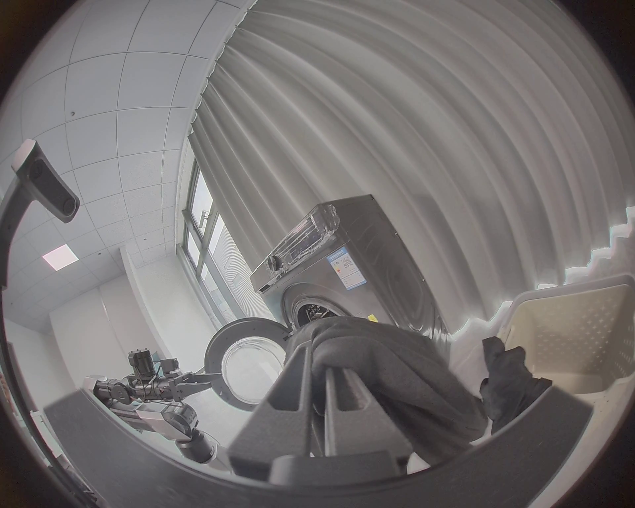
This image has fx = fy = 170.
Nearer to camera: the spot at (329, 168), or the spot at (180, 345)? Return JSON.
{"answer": "spot at (329, 168)"}
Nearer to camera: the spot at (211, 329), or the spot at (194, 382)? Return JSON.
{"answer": "spot at (194, 382)"}
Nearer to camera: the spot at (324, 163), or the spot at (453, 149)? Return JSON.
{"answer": "spot at (453, 149)"}
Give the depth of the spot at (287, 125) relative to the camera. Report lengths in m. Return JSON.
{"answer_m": 0.863}
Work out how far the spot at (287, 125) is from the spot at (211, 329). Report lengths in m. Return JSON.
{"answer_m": 4.053}
